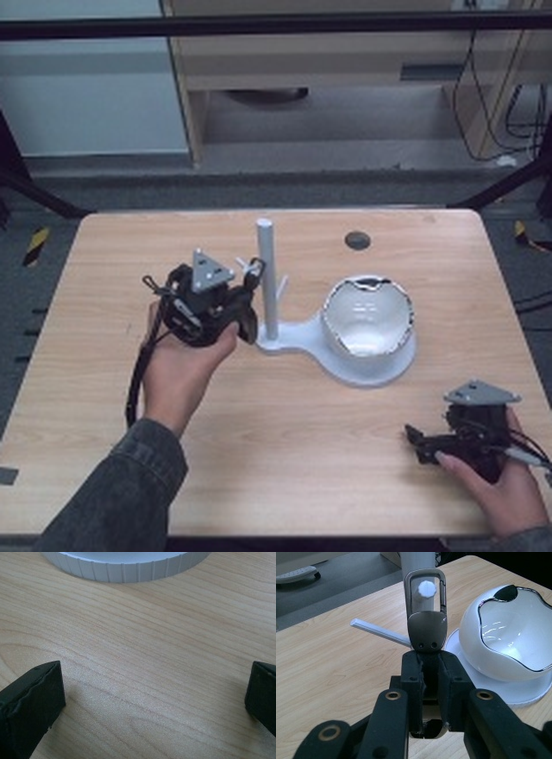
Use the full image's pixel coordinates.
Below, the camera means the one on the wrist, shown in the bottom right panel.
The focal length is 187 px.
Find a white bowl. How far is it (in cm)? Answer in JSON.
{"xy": [518, 633], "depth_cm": 29.4}
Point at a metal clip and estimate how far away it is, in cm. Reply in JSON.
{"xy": [425, 612], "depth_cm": 11.0}
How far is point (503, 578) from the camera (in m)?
0.471
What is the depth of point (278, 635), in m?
0.379
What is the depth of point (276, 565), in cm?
110.0
